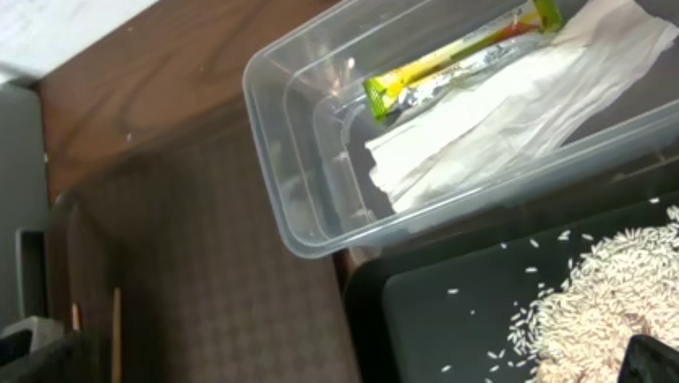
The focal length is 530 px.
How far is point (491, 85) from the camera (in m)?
0.33
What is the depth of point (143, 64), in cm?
51.2
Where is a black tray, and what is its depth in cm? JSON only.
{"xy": [399, 304], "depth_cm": 36.3}
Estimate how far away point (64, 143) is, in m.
0.54
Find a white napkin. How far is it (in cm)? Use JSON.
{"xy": [499, 122], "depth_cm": 34.1}
